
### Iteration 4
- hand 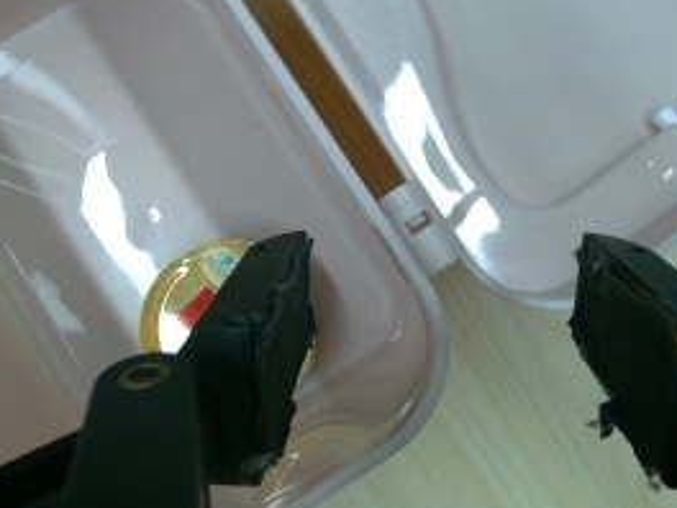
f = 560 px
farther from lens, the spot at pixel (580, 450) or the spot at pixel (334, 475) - the spot at pixel (580, 450)
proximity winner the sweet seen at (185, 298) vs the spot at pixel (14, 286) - the sweet seen at (185, 298)

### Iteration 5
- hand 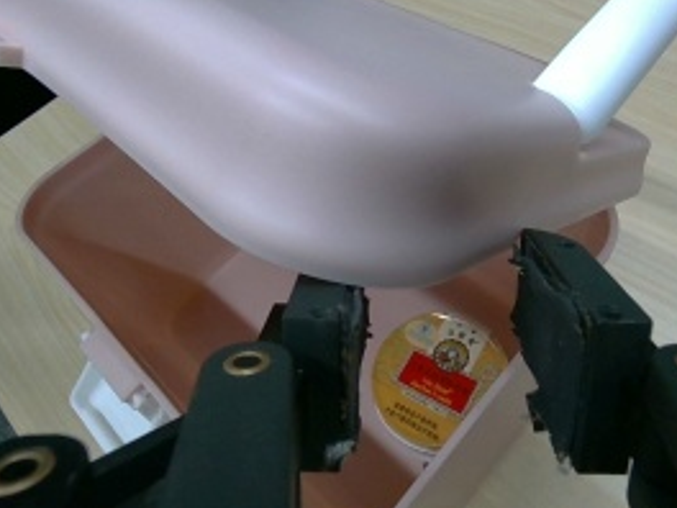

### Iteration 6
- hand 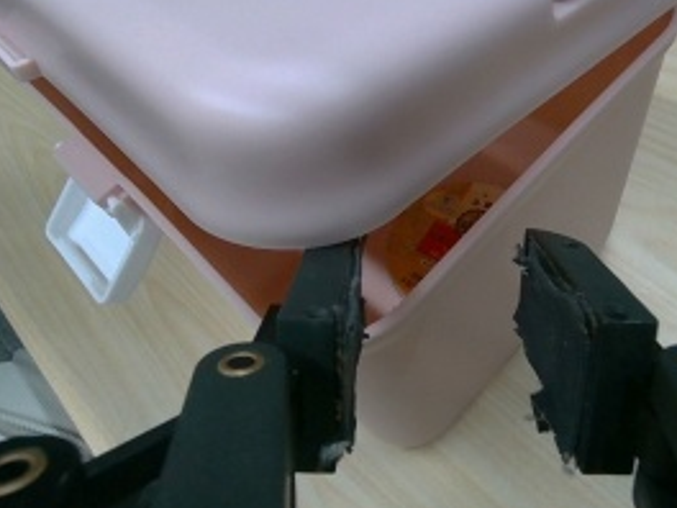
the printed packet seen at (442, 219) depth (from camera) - 0.254 m
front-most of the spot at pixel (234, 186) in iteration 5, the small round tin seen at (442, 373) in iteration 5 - the spot at pixel (234, 186) in iteration 5
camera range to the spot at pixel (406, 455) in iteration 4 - 0.241 m
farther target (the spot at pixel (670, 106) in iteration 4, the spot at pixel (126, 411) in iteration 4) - the spot at pixel (670, 106) in iteration 4
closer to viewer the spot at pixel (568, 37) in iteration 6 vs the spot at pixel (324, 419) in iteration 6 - the spot at pixel (324, 419) in iteration 6
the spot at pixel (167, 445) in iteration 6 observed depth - 0.068 m
